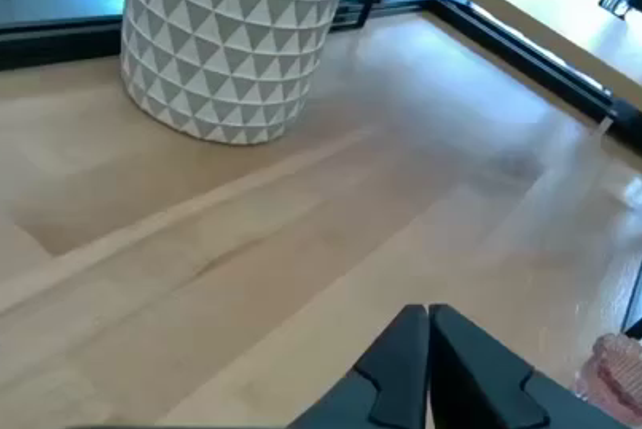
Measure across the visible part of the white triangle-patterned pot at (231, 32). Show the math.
Actual span ≈ 12.3 cm
Edge pixels: (122, 31), (320, 54)
Span in the image = sqrt((320 - 122)^2 + (54 - 31)^2) = 199 px
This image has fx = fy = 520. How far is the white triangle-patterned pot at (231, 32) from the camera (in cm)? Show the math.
Depth = focal length * actual span / span in the image = 520 * 12.3 / 199 = 32.1 cm
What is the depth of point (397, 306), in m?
0.306
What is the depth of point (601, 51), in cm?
32.5
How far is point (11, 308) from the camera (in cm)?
21.6
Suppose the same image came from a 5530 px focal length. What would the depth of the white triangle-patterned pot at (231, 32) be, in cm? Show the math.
Depth = focal length * actual span / span in the image = 5530 * 12.3 / 199 = 341.8 cm
